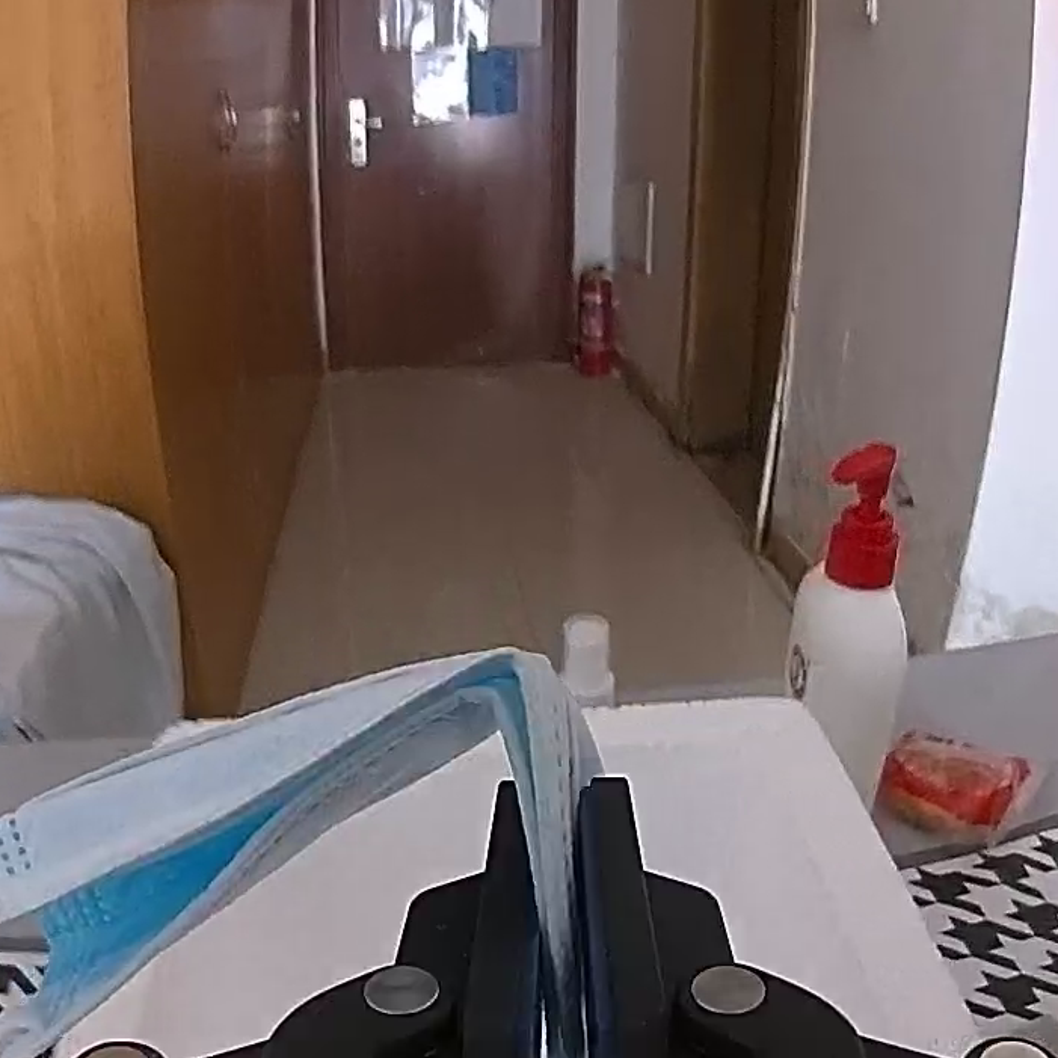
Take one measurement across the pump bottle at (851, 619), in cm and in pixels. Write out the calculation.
Real span ≈ 4.6 cm
Endpoints: (792, 612), (906, 627)
Span in pixels = sqrt((906 - 792)^2 + (627 - 612)^2) = 115 px
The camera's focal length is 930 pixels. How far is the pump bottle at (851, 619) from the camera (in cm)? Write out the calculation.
Depth = focal length * real span / span in pixels = 930 * 4.6 / 115 = 37.2 cm
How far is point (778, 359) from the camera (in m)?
2.244
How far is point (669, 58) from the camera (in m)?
2.711
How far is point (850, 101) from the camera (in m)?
1.653
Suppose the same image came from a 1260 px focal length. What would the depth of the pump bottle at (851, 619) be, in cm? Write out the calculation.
Depth = focal length * real span / span in pixels = 1260 * 4.6 / 115 = 50.4 cm
